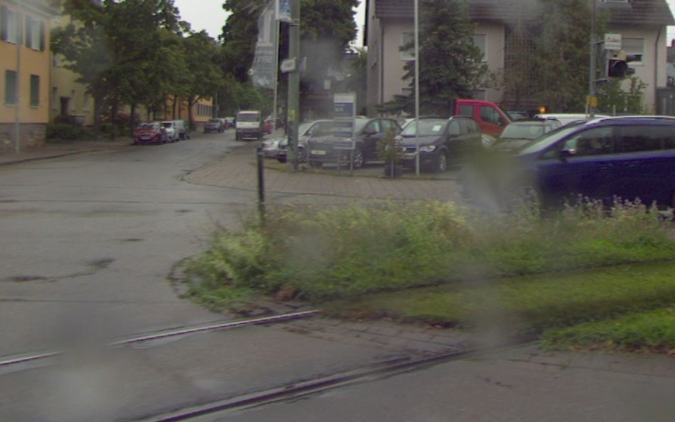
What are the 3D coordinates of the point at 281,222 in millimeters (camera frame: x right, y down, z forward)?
(-564, 104, 7801)

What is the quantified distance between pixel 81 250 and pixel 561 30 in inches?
1282

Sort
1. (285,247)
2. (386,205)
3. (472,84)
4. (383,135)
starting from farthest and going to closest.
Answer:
1. (472,84)
2. (383,135)
3. (386,205)
4. (285,247)

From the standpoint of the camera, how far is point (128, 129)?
181 ft

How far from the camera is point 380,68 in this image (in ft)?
130

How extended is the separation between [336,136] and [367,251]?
560 inches

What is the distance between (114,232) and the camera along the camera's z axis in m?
9.55

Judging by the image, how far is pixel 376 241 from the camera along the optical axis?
300 inches

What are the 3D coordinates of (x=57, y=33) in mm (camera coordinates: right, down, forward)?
(-16440, -10026, 43938)

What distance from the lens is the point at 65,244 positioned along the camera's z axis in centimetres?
869

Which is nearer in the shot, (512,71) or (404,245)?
(404,245)

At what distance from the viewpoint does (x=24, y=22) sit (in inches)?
1390

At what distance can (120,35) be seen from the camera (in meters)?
45.7

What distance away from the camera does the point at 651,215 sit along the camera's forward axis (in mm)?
9088

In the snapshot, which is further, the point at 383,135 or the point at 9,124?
the point at 9,124

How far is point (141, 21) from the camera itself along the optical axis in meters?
44.8

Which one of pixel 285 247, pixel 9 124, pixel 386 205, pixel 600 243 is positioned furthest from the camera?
pixel 9 124

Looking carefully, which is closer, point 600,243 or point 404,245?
point 404,245

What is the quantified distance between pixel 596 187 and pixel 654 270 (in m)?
5.16

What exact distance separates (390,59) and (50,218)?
100 ft

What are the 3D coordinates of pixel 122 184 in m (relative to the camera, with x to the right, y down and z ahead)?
(-4.73, -0.58, 16.79)

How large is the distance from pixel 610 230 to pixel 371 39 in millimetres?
35937

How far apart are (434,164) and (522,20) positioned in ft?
68.8
